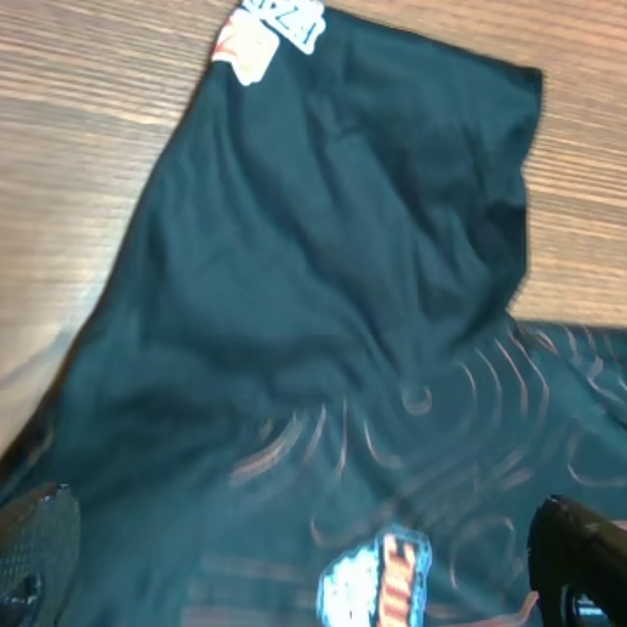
distance from camera to the fabric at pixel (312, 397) - 26.5 centimetres.
